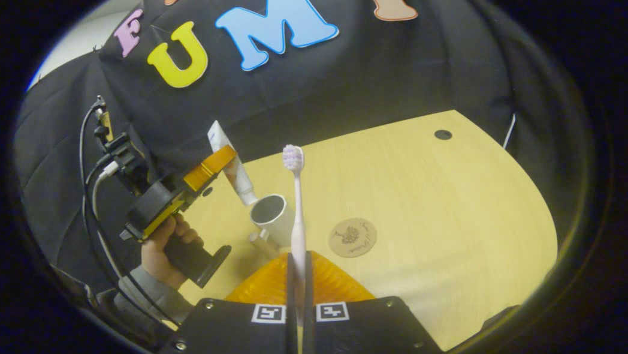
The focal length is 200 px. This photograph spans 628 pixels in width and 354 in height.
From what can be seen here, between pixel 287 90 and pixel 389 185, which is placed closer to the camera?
pixel 389 185

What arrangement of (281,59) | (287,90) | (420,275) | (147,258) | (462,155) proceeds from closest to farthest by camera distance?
(147,258), (420,275), (462,155), (281,59), (287,90)

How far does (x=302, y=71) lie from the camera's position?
554mm

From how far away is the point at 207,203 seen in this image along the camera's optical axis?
676 millimetres

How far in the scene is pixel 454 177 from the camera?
15.24 inches

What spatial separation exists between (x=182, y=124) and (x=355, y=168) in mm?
834

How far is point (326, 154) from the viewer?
662 mm

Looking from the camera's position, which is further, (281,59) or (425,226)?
(281,59)

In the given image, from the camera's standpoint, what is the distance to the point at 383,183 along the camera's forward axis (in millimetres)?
465

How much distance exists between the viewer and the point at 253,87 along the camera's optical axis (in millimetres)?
622

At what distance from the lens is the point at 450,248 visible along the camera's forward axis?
26.5 cm

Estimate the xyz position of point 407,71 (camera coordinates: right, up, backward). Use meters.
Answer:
(0.317, 0.384, -0.486)

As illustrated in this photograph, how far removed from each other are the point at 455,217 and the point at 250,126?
2.560 feet

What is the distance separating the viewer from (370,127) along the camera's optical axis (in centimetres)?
70.9

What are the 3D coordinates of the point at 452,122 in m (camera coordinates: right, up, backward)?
(0.523, 0.225, -0.555)

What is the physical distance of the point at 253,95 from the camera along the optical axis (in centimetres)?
64.5

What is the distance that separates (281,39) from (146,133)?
0.99m

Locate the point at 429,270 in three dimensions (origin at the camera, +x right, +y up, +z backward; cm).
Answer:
(20.4, -18.2, -25.0)

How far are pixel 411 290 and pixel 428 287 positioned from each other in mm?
32

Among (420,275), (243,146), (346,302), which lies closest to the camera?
(346,302)

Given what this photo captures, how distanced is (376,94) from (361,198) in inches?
15.96

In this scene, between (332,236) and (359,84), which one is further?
(359,84)

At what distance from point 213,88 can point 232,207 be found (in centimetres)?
54.5
